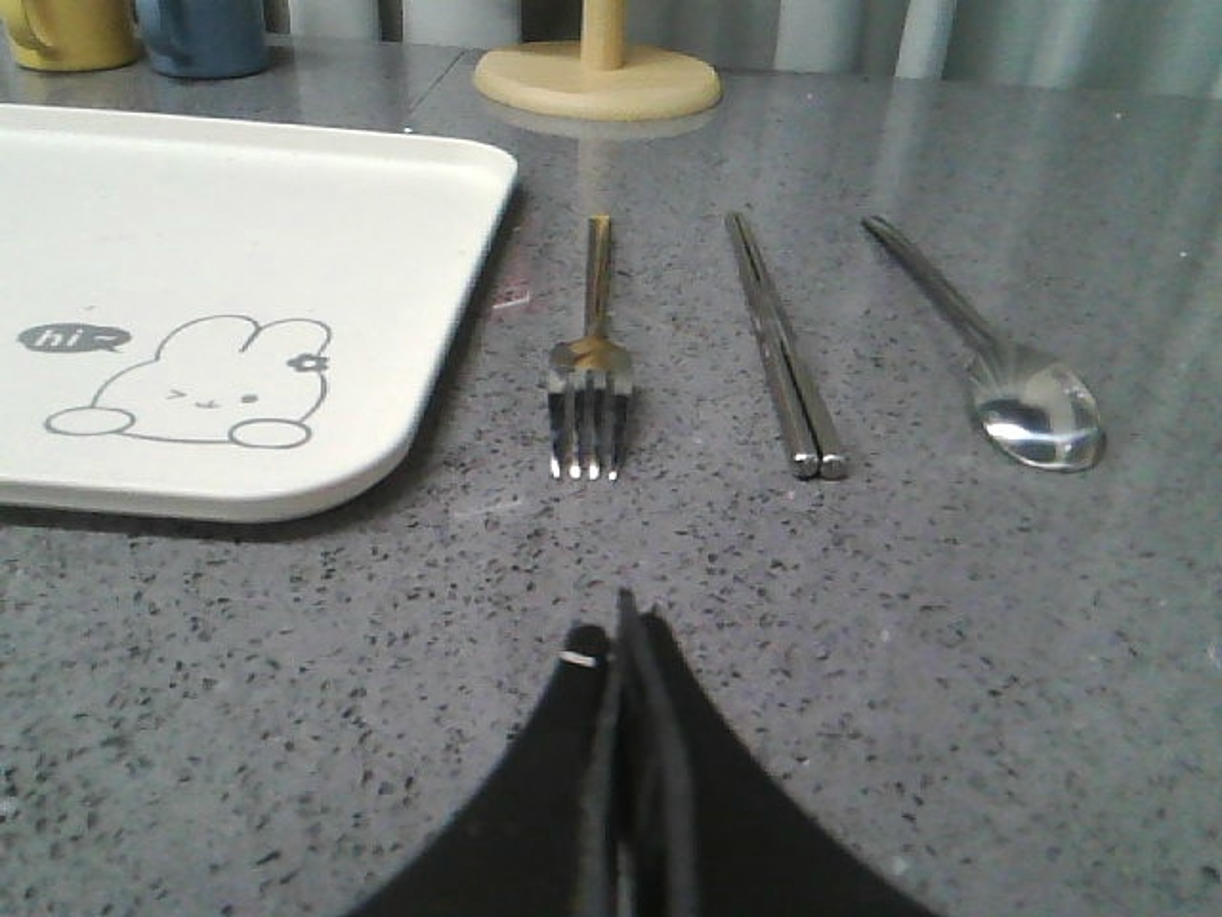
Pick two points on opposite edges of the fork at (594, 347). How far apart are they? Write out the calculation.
Physical size ≈ 2.0 cm
Edge pixels: (552, 347), (623, 347)
Size in the image = 623 - 552 = 71 px
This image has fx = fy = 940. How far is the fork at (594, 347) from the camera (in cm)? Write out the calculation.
Depth = focal length × physical size / size in the image = 940 × 2.0 / 71 = 26.5 cm
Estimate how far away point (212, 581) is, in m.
0.201
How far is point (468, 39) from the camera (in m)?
0.661
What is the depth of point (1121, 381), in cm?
30.0
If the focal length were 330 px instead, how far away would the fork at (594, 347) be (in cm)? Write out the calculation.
Depth = focal length × physical size / size in the image = 330 × 2.0 / 71 = 9.3 cm
